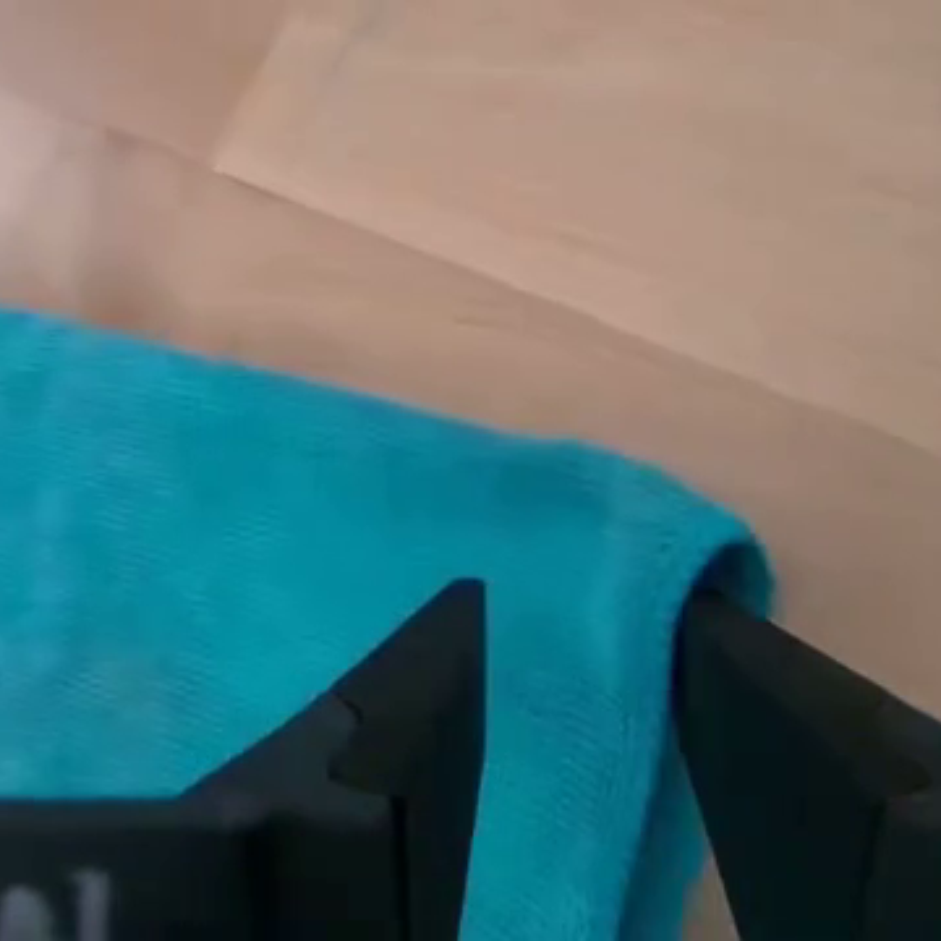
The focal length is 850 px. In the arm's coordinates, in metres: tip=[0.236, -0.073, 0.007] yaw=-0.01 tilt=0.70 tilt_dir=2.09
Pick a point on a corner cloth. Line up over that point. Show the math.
Corner cloth: at (581, 615)
Where the gripper would land: (642, 614)
Error right in the image ≈ -0.008 m
Error up in the image ≈ 0.000 m
Image right, in the arm's axes = (cos(yaw), sin(yaw)) = (cos(-0.01), sin(-0.01)) = (1.000, -0.010)
Image up, in the arm's axes = (-sin(yaw), cos(yaw)) = (0.010, 1.000)
Move = error right * image right + error up * image up = -0.008 * (1.000, -0.010) + 0.000 * (0.010, 1.000) = (-0.008, 0.000) m
Goal = tip + move = (0.236, -0.073) + (-0.008, 0.000) = (0.228, -0.073) m
Distance to move = sqrt((-0.008)^2 + 0.000^2) = 0.008 m
Lined up before the move (within 0.02 m)? 0.008 < 0.02, so yes
